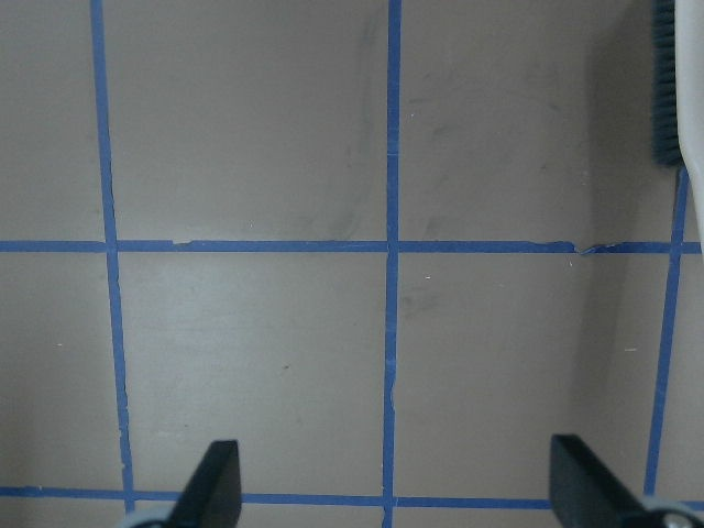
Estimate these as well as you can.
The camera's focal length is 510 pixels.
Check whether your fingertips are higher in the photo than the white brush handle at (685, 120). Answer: nope
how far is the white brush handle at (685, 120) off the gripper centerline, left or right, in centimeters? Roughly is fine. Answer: right: 23
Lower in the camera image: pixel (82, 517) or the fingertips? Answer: pixel (82, 517)
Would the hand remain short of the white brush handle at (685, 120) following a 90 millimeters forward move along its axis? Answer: yep
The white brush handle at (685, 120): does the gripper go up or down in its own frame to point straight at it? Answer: up
